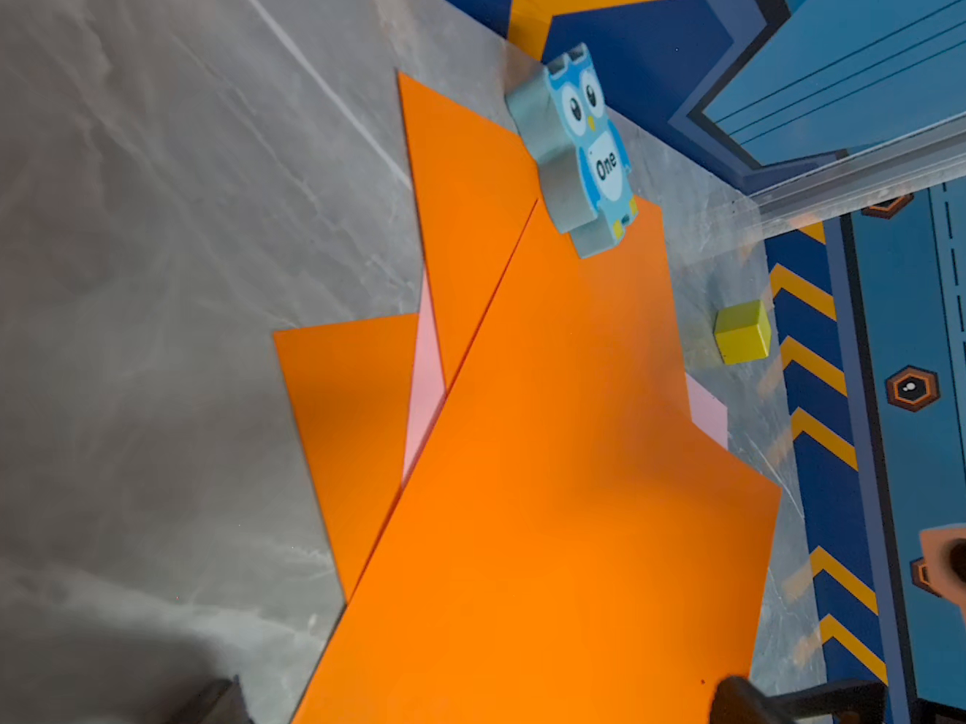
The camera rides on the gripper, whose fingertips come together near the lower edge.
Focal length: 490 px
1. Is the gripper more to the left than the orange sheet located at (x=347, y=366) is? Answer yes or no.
No
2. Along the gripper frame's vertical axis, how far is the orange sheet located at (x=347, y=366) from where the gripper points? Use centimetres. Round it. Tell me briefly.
It's 4 cm up in the gripper's frame.
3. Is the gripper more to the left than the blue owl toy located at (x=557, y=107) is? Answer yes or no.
Yes
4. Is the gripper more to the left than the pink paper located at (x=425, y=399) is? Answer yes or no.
No
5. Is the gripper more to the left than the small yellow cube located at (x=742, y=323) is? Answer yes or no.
Yes
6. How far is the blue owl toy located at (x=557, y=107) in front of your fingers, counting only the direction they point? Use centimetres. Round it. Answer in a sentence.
Counting only the direction the gripper points, the blue owl toy located at (x=557, y=107) is ahead of the jaw tips by 15 cm.
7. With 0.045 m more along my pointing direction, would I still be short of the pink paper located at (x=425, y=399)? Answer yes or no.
Yes
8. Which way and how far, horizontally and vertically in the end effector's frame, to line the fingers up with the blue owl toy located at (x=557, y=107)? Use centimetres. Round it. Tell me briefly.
Shift 3 cm to the right and 11 cm up.
